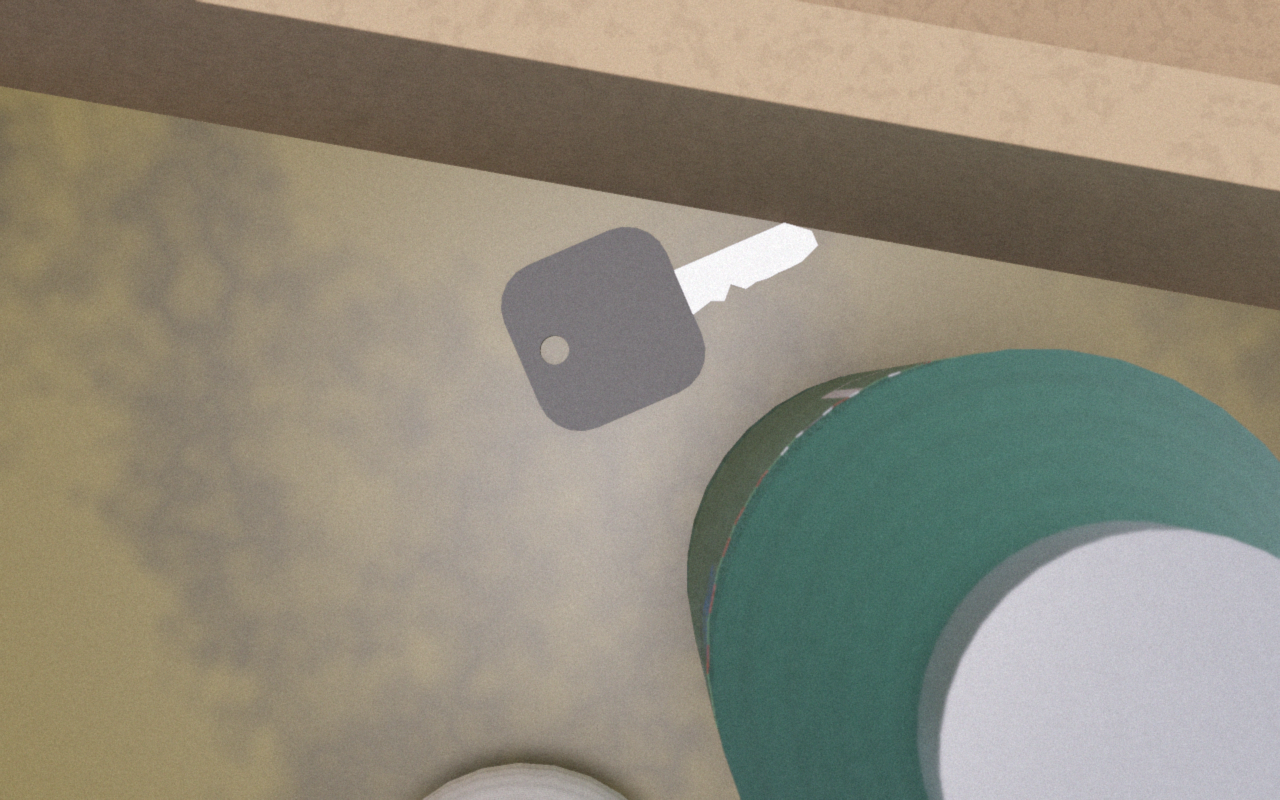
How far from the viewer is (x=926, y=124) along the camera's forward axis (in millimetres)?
211

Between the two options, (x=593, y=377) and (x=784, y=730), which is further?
(x=593, y=377)

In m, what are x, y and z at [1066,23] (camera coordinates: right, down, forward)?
(0.059, -0.052, 0.328)

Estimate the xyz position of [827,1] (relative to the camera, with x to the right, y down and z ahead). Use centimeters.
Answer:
(2.6, -5.5, 32.8)

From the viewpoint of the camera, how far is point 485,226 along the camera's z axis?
0.331 m

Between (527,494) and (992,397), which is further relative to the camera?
(527,494)

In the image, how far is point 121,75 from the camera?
0.288 m

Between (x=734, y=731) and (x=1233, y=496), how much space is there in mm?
47

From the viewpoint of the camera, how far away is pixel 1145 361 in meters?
0.331

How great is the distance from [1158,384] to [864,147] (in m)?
0.041

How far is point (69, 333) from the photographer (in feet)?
1.086

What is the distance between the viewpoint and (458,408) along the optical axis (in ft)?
1.086

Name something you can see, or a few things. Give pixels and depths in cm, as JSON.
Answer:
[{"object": "key", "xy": [627, 317], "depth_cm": 32.8}]

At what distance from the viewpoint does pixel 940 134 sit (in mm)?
213

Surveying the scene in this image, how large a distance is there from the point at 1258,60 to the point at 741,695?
162 millimetres

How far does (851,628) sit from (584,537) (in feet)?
0.473

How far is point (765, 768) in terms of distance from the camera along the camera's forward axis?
0.203 metres

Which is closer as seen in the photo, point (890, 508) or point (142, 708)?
point (890, 508)
